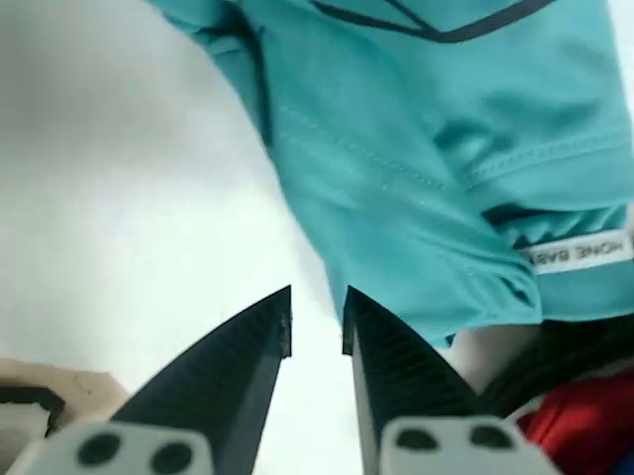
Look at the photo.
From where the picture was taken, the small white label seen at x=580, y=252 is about 15 cm away.
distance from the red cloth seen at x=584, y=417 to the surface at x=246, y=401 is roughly 12 cm
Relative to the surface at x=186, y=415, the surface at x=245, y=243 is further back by 10 cm.
